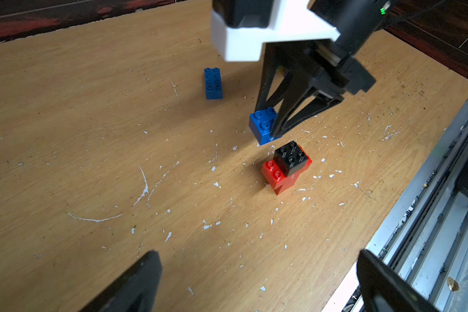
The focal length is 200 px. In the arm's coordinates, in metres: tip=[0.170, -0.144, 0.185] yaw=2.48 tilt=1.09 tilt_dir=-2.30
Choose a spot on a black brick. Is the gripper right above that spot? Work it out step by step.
Black brick: at (291, 156)
Going straight down, the gripper lands at: (234, 282)
Gap right in the picture ≈ 0.060 m
Gap up in the picture ≈ 0.119 m
Picture right, in the arm's axes = (cos(yaw), sin(yaw)) = (cos(2.48), sin(2.48)) = (-0.789, 0.614)
Picture up, in the arm's axes = (-sin(yaw), cos(yaw)) = (-0.614, -0.789)
Move = gap right * picture right + gap up * picture up = 0.060 * (-0.789, 0.614) + 0.119 * (-0.614, -0.789) = (-0.120, -0.057) m
Target = tip + move = (0.170, -0.144) + (-0.120, -0.057) = (0.050, -0.201) m
Distance to move = sqrt((-0.120)^2 + (-0.057)^2) = 0.133 m
Lined up (within 0.02 m)? 0.133 >= 0.02, so no
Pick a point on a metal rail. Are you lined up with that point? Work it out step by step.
Metal rail: at (457, 212)
Going straight down, the gripper lands at: (234, 282)
Gap right in the picture ≈ 0.362 m
Gap up in the picture ≈ 0.090 m
Picture right, in the arm's axes = (cos(yaw), sin(yaw)) = (cos(2.48), sin(2.48)) = (-0.789, 0.614)
Picture up, in the arm's axes = (-sin(yaw), cos(yaw)) = (-0.614, -0.789)
Move = gap right * picture right + gap up * picture up = 0.362 * (-0.789, 0.614) + 0.090 * (-0.614, -0.789) = (-0.341, 0.151) m
Target = tip + move = (0.170, -0.144) + (-0.341, 0.151) = (-0.171, 0.007) m
Distance to move = sqrt((-0.341)^2 + 0.151^2) = 0.373 m
Lined up (within 0.02 m)? 0.373 >= 0.02, so no
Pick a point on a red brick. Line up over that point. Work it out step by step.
Red brick: at (271, 173)
Going straight down, the gripper lands at: (234, 282)
Gap right in the picture ≈ 0.040 m
Gap up in the picture ≈ 0.108 m
Picture right, in the arm's axes = (cos(yaw), sin(yaw)) = (cos(2.48), sin(2.48)) = (-0.789, 0.614)
Picture up, in the arm's axes = (-sin(yaw), cos(yaw)) = (-0.614, -0.789)
Move = gap right * picture right + gap up * picture up = 0.040 * (-0.789, 0.614) + 0.108 * (-0.614, -0.789) = (-0.098, -0.061) m
Target = tip + move = (0.170, -0.144) + (-0.098, -0.061) = (0.072, -0.205) m
Distance to move = sqrt((-0.098)^2 + (-0.061)^2) = 0.115 m
Lined up already (within 0.02 m)? 0.115 >= 0.02, so no
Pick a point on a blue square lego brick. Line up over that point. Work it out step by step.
Blue square lego brick: at (261, 126)
Going straight down, the gripper lands at: (234, 282)
Gap right in the picture ≈ 0.017 m
Gap up in the picture ≈ 0.129 m
Picture right, in the arm's axes = (cos(yaw), sin(yaw)) = (cos(2.48), sin(2.48)) = (-0.789, 0.614)
Picture up, in the arm's axes = (-sin(yaw), cos(yaw)) = (-0.614, -0.789)
Move = gap right * picture right + gap up * picture up = 0.017 * (-0.789, 0.614) + 0.129 * (-0.614, -0.789) = (-0.093, -0.091) m
Target = tip + move = (0.170, -0.144) + (-0.093, -0.091) = (0.077, -0.235) m
Distance to move = sqrt((-0.093)^2 + (-0.091)^2) = 0.130 m
Lined up already (within 0.02 m)? 0.130 >= 0.02, so no
